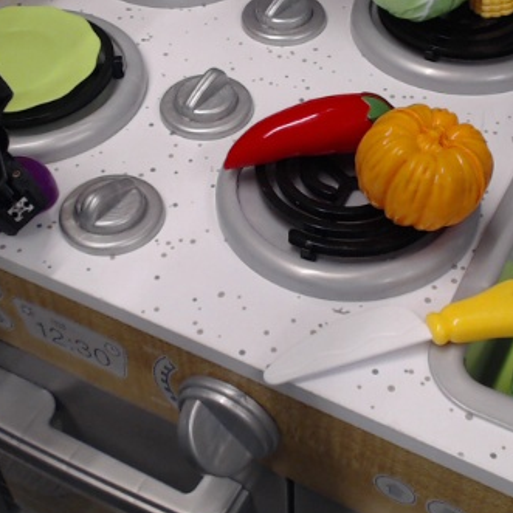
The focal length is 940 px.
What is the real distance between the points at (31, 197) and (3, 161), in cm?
2.8
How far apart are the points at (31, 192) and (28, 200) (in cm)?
1.5
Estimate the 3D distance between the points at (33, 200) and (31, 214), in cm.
1.5
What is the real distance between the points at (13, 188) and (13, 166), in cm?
1.3
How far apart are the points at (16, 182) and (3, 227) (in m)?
0.027
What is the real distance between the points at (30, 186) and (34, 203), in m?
0.021
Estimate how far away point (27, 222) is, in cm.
47.6
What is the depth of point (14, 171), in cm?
43.8
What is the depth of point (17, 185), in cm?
44.5
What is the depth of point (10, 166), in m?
0.435
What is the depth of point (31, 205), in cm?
47.1
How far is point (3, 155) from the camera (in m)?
0.441
